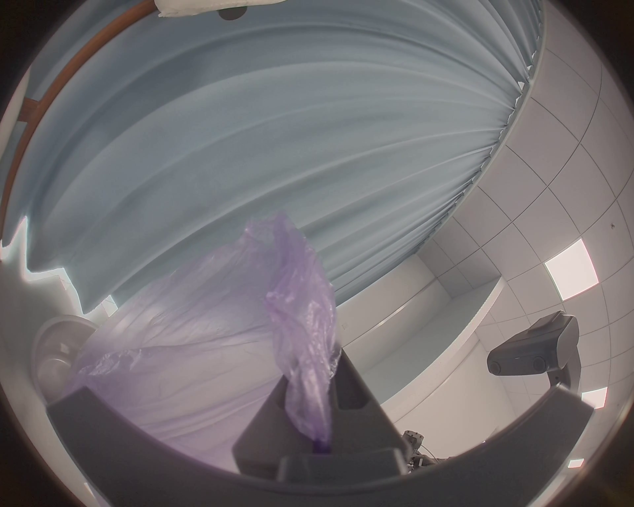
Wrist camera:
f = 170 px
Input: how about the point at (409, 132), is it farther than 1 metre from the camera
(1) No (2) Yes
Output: 1
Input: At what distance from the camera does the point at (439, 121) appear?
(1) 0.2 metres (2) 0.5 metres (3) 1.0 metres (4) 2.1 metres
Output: 2
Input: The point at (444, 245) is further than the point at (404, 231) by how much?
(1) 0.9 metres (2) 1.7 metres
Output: 1
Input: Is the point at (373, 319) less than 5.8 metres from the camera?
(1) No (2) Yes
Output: 2
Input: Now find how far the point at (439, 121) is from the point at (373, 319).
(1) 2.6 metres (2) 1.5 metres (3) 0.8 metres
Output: 1
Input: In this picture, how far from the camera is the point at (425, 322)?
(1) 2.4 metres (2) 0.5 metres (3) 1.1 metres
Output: 1
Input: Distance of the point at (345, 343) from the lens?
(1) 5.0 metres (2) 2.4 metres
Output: 2
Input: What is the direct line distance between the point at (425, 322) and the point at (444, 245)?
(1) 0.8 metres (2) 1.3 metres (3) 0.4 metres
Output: 2
